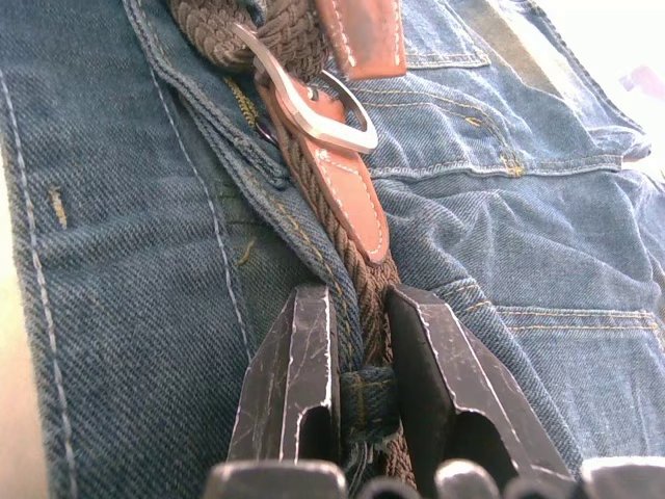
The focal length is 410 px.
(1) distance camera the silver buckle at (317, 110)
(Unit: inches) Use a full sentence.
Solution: The range from the camera to the silver buckle at (317, 110) is 4.5 inches.
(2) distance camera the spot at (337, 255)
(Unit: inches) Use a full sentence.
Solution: The range from the camera to the spot at (337, 255) is 3.7 inches.
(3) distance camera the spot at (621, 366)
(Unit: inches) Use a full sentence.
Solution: The range from the camera to the spot at (621, 366) is 6.9 inches.
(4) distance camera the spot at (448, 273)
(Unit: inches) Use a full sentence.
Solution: The range from the camera to the spot at (448, 273) is 4.9 inches.
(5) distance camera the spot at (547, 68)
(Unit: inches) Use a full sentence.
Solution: The range from the camera to the spot at (547, 68) is 11.4 inches.
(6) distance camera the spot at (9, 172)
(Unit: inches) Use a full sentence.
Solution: The range from the camera to the spot at (9, 172) is 3.4 inches.
